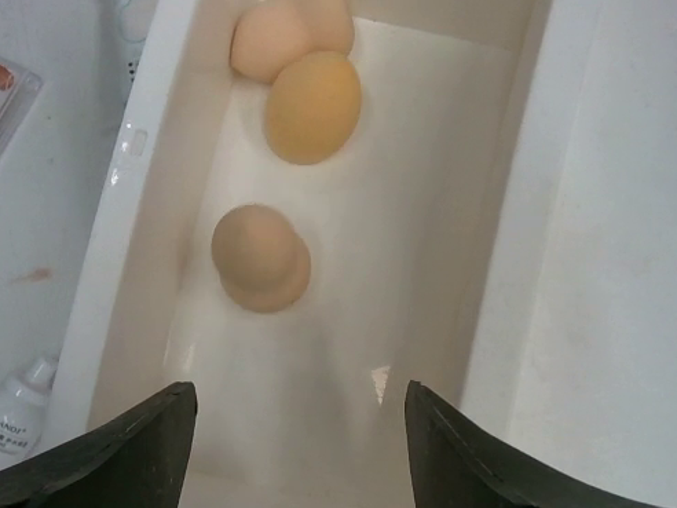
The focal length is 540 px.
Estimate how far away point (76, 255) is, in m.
0.396
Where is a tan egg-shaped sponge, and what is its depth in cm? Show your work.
Location: (314, 102)
Edges: (313, 53), (313, 163)
Span in the image = 163 − 53 = 110 px
Real span ≈ 4.4 cm
Depth = focal length × real span ÷ span in the image = 540 × 4.4 ÷ 110 = 21.6 cm
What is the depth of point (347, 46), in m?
0.235
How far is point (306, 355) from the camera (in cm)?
24.2
